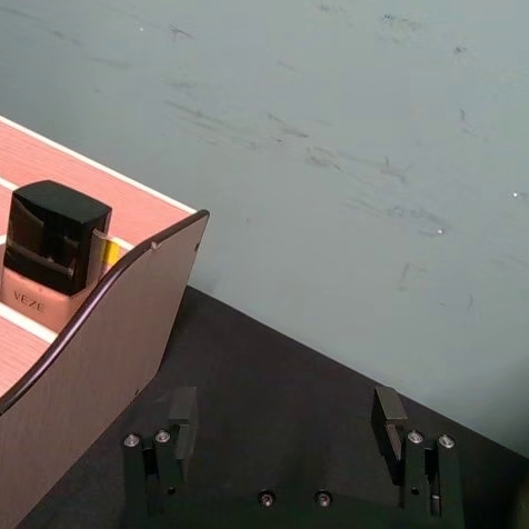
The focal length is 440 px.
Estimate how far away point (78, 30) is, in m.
0.409
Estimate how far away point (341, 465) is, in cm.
31.4
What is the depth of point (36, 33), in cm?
42.4
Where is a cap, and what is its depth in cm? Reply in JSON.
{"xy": [53, 246], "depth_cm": 19.6}
